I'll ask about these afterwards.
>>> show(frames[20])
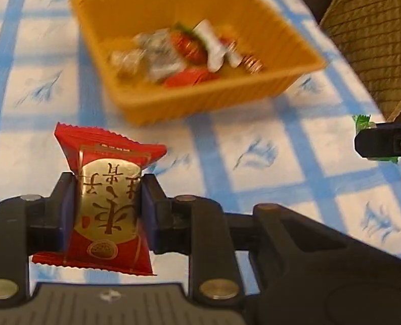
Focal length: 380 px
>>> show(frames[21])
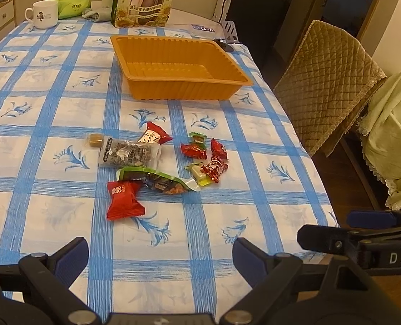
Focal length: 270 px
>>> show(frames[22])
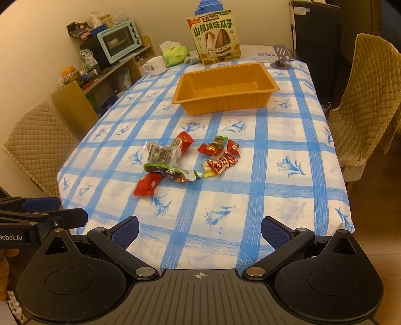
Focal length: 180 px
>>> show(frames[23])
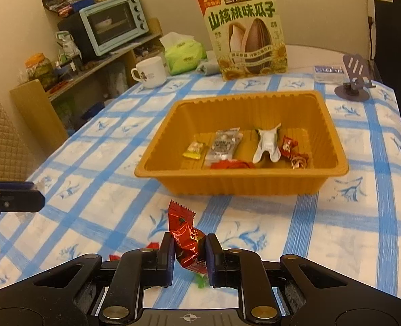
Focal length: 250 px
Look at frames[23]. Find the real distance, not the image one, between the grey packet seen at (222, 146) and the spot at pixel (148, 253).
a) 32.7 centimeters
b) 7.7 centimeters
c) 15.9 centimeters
a
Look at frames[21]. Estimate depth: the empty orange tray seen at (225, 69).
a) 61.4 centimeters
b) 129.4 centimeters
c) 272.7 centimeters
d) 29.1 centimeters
a
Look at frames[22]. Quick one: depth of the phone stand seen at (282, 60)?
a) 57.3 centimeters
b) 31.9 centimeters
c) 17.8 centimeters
a
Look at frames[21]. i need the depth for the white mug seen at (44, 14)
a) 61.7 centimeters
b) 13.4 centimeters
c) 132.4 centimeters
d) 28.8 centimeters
a
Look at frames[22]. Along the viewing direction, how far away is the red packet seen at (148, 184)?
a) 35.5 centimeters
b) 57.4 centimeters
a
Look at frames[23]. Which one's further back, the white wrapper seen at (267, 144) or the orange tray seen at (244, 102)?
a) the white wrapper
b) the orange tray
b
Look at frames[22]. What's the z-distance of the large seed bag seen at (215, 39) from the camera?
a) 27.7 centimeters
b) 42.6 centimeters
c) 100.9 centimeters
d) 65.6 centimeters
d
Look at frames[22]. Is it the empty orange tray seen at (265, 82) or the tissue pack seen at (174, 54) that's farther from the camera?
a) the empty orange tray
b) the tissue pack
b
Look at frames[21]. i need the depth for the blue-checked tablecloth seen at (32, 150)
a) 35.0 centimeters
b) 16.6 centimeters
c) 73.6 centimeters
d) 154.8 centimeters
a
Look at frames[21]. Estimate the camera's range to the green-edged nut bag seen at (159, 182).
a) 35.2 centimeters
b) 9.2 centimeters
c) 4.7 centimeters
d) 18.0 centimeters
a
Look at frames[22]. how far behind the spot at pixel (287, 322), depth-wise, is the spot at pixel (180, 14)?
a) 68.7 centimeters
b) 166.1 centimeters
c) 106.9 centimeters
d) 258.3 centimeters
c
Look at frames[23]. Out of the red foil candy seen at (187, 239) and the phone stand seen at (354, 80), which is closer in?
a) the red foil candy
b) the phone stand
a
